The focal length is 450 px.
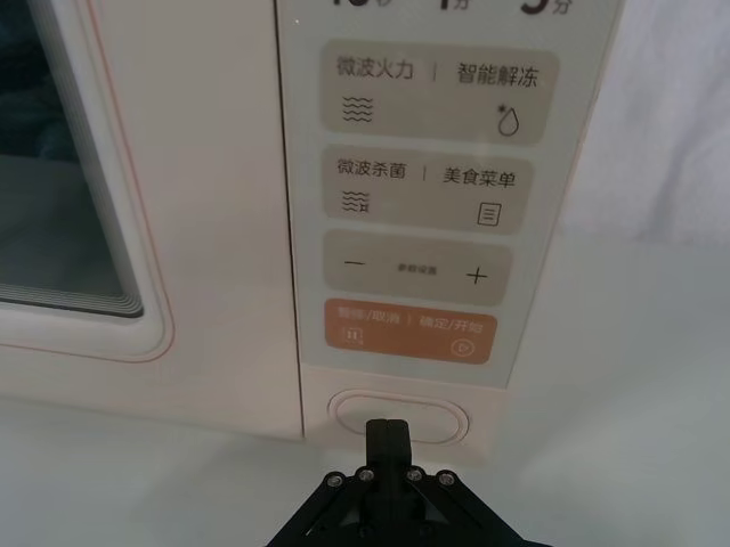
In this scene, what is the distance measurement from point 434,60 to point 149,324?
142 mm

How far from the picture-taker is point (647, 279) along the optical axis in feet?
1.158

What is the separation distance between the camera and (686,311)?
321 millimetres

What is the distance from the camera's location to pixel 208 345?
17.8 centimetres

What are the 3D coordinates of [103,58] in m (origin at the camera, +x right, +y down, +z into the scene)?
(-0.071, -0.059, 0.121)

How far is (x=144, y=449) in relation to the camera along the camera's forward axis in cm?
21.4

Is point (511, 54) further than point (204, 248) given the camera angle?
No

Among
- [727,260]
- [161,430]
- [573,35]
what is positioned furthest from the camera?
[727,260]

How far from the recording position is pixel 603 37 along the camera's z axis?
0.336 feet

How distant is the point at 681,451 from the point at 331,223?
0.218m

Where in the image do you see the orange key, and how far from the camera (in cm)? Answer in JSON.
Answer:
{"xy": [410, 331], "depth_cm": 15.8}

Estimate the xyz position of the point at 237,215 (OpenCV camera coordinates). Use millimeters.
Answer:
(-40, -19, 142)

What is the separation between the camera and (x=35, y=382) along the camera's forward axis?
0.212 metres

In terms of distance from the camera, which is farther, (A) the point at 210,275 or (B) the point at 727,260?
(B) the point at 727,260

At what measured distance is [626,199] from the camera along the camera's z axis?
463 mm

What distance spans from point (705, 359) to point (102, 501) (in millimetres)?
344

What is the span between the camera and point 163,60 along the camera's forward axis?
4.67 inches

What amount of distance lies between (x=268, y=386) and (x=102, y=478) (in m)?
0.092
